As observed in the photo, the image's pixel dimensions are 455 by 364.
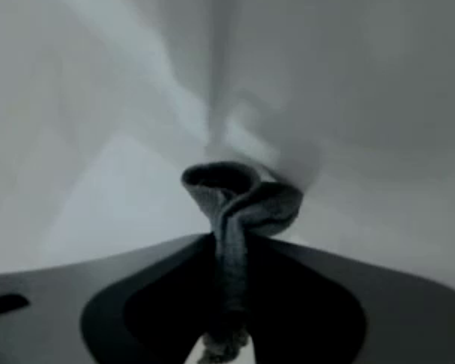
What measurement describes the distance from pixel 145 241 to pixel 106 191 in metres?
0.042

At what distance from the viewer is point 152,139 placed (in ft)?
0.493

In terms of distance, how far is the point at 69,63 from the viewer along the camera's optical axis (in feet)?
0.431

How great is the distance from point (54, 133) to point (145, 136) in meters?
0.070

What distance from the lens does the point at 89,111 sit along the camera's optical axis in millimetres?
142

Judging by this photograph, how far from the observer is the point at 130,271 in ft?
0.244

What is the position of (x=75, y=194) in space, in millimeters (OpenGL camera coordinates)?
(-105, -13, -143)

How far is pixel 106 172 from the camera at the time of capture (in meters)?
0.146

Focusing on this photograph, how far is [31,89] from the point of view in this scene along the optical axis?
13.0 centimetres

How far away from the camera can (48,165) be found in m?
0.139

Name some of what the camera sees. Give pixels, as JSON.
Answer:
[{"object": "bunched grey cloth", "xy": [241, 196]}, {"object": "white inner wall", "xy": [382, 41]}]

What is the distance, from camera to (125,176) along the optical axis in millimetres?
149

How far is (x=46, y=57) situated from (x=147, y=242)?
157 millimetres

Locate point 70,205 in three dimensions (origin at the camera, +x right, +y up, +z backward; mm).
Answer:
(-108, -21, -142)

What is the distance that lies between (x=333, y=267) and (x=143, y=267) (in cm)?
6.4
